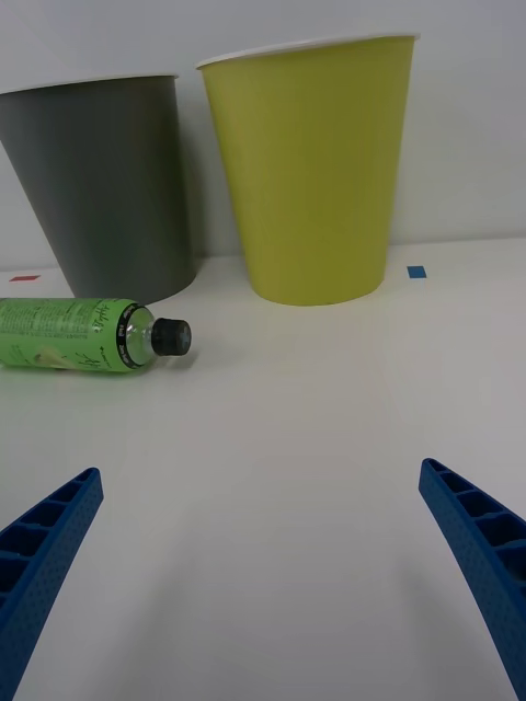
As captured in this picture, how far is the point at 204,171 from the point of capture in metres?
0.57

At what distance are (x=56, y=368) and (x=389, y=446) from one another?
12.09 inches

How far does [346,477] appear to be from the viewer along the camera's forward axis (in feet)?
0.83

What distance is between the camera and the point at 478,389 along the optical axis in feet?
1.01

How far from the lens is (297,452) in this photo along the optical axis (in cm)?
27.6

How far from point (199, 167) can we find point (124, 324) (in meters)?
0.31

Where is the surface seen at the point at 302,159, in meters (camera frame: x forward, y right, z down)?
(0.369, 0.036, -0.166)

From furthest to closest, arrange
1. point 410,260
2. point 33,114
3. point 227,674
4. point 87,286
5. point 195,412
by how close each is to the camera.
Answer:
point 410,260
point 87,286
point 33,114
point 195,412
point 227,674

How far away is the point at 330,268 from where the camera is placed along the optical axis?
42.9 centimetres

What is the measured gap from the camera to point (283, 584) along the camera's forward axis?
7.98 inches

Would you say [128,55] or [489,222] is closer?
[128,55]

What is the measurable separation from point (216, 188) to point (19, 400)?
37.1 cm

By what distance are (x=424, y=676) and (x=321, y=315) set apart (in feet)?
1.02

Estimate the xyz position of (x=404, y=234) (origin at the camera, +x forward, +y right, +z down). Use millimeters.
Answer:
(585, 196, -159)

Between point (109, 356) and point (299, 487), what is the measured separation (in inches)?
7.52

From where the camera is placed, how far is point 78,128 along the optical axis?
0.39 metres

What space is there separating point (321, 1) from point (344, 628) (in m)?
0.57

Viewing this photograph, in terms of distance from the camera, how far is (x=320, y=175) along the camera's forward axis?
37.6 centimetres

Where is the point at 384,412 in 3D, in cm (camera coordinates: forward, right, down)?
(29.9, 8.5, 4.2)

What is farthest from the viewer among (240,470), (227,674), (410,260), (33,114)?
(410,260)

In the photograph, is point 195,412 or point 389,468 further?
point 195,412

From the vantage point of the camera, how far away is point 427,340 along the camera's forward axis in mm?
373

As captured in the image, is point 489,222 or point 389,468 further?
point 489,222
